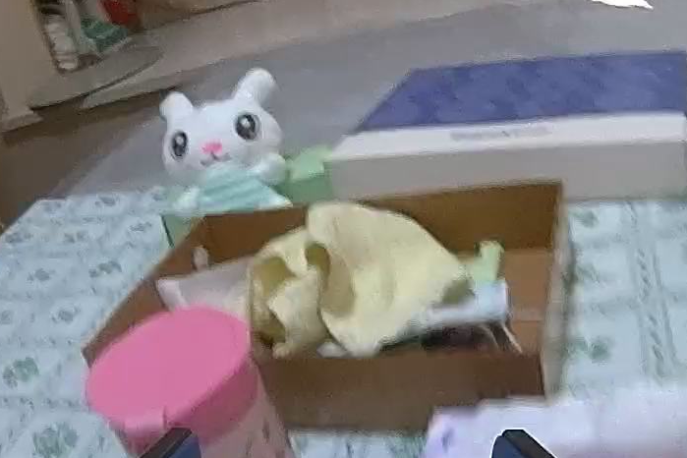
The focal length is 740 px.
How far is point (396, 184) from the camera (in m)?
0.722
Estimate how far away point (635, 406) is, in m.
0.298
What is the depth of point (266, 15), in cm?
200.7
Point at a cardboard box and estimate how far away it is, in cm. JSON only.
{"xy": [596, 122], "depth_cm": 65.1}
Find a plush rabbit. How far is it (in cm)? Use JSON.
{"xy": [225, 136], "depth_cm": 71.7}
